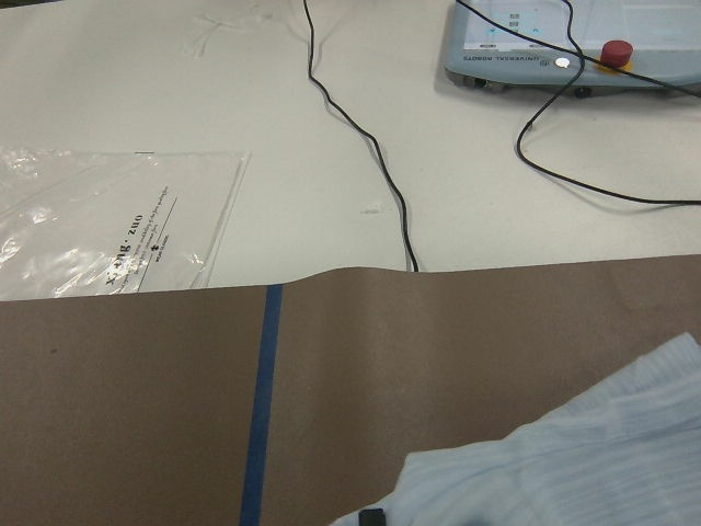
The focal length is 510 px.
How far does the camera sit from the spot at (477, 150)?
52.3 cm
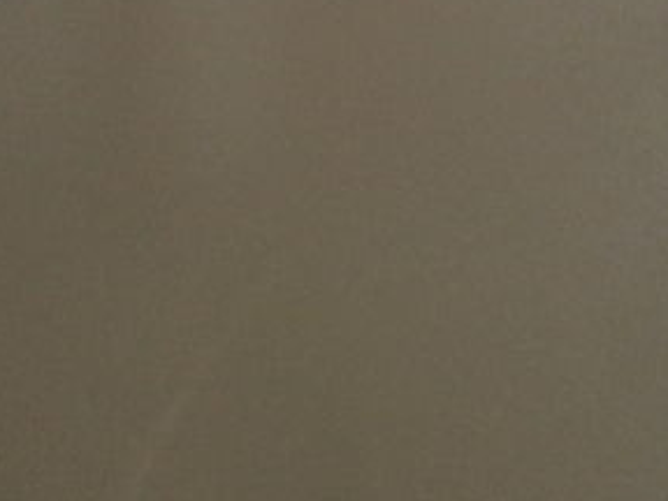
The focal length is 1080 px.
How far does the camera sit from the spot at (93, 103)?
32.0 cm
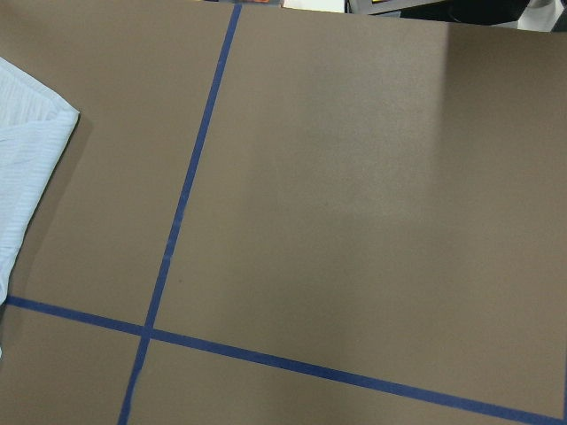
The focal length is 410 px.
How far does the camera sit from the spot at (176, 112)?
47.9 cm
